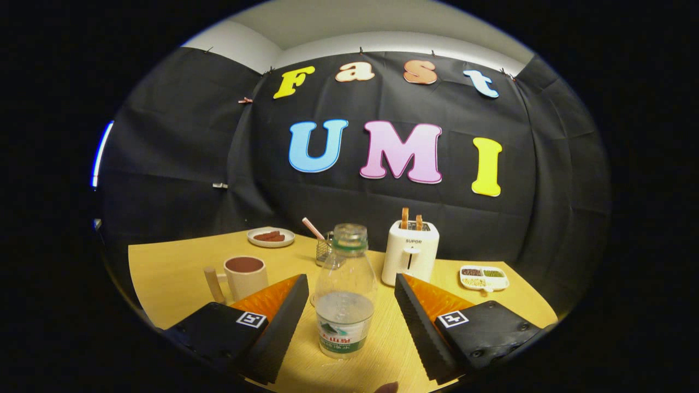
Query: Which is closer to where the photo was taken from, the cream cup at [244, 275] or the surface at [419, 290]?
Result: the surface at [419, 290]
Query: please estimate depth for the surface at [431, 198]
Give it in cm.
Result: around 66.4 cm
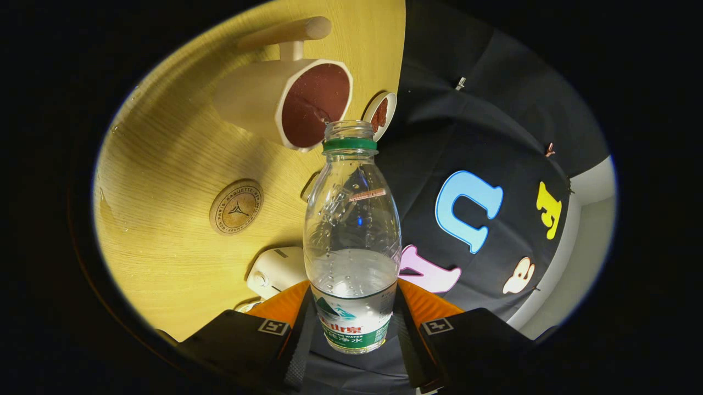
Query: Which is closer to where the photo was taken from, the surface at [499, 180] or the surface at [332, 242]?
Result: the surface at [332, 242]
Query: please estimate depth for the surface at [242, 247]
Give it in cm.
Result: around 26.3 cm
